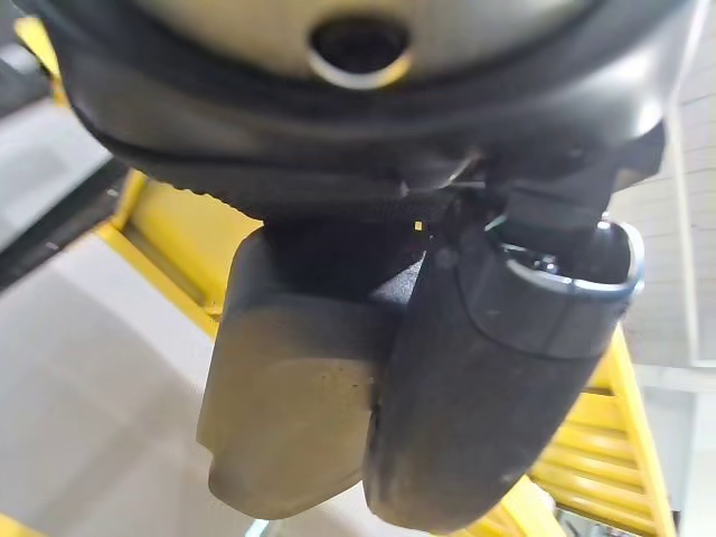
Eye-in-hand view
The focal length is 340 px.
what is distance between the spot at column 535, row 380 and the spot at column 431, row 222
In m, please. About 0.042 metres.
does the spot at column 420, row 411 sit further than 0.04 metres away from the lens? Yes.
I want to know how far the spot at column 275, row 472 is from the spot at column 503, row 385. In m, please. About 0.086 metres.
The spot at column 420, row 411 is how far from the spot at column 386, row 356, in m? About 0.015 metres.
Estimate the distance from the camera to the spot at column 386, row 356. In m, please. About 0.081 metres.
